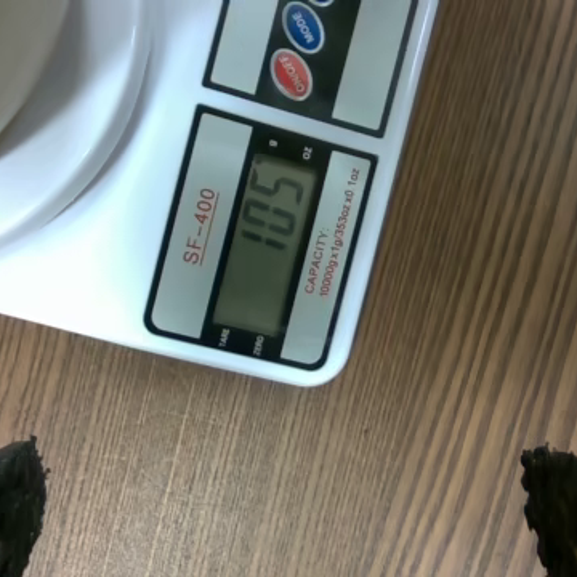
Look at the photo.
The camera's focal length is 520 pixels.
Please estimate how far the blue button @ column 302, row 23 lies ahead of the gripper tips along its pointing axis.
about 100 mm
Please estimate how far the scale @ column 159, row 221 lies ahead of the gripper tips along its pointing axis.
about 73 mm
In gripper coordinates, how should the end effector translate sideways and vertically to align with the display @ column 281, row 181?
4 mm to the left and 33 mm up
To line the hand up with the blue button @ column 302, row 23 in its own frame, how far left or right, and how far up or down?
2 mm to the right and 76 mm up
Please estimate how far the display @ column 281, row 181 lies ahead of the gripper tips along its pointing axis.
about 81 mm
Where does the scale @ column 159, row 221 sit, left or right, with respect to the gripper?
left
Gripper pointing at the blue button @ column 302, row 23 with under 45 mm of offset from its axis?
no
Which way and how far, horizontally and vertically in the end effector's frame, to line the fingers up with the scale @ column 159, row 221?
39 mm to the left and 24 mm up
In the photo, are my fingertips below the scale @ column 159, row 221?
yes
